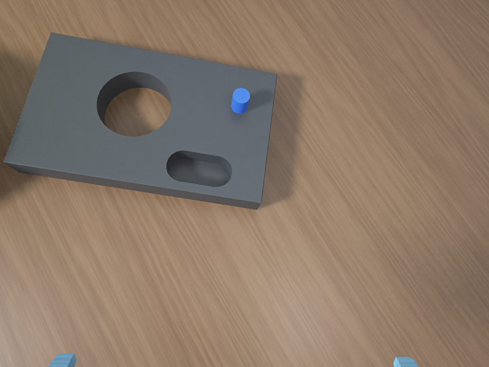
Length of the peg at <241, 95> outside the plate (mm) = 14
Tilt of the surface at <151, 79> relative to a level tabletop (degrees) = 89
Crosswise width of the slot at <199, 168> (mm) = 21
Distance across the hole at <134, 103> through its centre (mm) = 48
